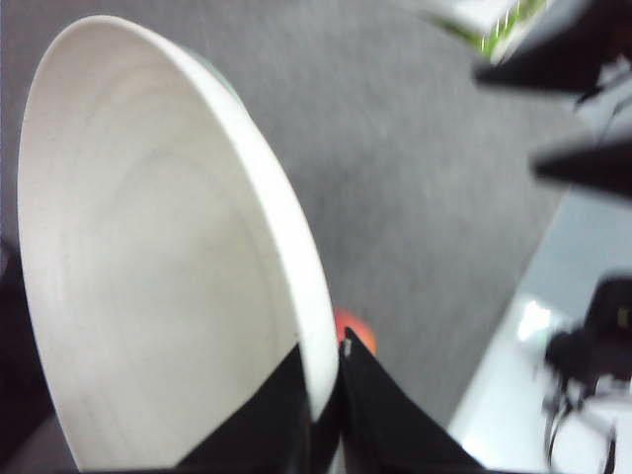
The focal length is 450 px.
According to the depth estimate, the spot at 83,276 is 22.3 centimeters from the camera.
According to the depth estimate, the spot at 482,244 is 55.9 centimeters from the camera.
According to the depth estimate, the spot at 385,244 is 53.0 centimeters from the camera.
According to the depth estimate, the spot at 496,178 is 62.1 centimeters from the camera.
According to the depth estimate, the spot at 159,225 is 18.2 centimeters from the camera.
